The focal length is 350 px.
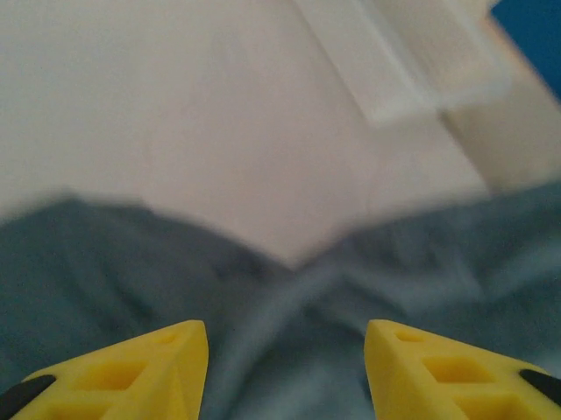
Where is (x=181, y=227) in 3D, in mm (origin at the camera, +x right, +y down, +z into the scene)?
(-89, 16, 308)

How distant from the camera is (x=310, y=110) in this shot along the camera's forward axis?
1.481 ft

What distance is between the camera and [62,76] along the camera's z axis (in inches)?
12.59

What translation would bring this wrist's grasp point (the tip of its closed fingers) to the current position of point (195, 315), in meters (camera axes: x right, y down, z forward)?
(-0.066, 0.046, 0.169)

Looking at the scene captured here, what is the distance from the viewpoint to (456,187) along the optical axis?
525mm

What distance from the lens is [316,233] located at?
37.4cm

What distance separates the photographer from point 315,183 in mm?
402

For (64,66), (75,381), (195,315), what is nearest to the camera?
(75,381)

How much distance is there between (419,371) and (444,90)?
0.631 m

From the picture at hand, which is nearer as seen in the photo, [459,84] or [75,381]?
[75,381]

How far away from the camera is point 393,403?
0.073 metres

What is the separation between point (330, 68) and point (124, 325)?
0.432 m

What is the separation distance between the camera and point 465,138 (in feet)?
2.038

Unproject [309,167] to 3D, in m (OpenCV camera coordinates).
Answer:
(0.034, -0.050, 0.409)

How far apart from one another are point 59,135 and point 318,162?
26.8cm

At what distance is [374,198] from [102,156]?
30.8 cm

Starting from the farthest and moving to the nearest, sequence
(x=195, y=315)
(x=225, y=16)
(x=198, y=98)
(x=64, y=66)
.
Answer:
(x=225, y=16) → (x=198, y=98) → (x=64, y=66) → (x=195, y=315)

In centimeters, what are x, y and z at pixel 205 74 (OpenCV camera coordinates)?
(-8.7, -15.6, 39.8)

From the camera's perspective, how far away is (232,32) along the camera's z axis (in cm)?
44.8

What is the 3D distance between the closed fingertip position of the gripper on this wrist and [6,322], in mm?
226

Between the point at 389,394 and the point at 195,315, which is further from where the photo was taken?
the point at 195,315

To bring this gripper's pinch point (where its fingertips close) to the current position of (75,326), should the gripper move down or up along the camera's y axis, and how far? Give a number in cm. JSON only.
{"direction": "down", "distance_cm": 4.7}

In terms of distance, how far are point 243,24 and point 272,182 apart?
0.243m

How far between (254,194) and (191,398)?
0.285 m

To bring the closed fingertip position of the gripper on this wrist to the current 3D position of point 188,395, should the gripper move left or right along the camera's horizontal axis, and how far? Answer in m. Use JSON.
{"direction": "left", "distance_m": 0.023}

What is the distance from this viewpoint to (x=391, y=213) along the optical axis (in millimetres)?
437

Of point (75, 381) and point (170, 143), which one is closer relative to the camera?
point (75, 381)
